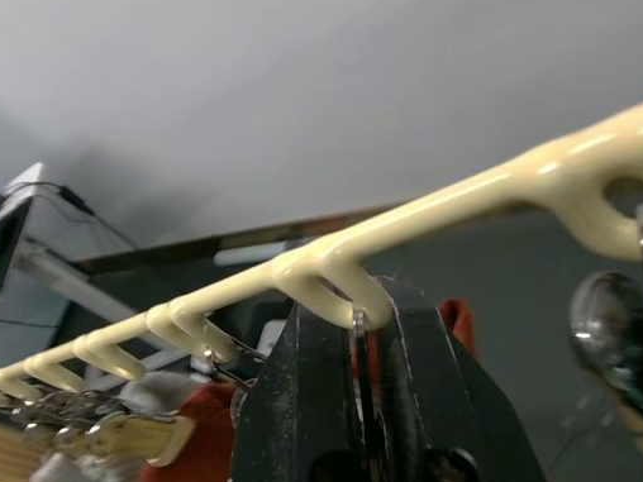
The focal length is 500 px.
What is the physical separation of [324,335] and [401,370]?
12 mm

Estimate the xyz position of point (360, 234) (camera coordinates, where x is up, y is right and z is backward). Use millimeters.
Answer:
(1, 5, -67)

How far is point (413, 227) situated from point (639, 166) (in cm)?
2.9

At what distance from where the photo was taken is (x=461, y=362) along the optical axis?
68mm

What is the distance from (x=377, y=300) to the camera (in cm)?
7.5

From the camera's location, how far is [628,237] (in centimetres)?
6.8

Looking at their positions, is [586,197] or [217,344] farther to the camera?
[217,344]

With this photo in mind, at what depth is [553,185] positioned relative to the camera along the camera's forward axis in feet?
0.208

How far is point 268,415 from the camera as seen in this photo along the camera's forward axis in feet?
0.205

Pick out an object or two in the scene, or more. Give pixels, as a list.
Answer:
- small metal clip (362, 361)

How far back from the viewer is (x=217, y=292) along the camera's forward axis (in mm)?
81

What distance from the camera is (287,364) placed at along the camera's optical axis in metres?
0.068

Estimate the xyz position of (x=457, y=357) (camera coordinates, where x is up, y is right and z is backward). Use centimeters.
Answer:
(-1.6, 1.9, -6.9)

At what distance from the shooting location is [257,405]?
0.064 m

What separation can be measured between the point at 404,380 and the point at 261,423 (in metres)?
0.020

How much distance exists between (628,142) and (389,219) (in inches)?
1.21
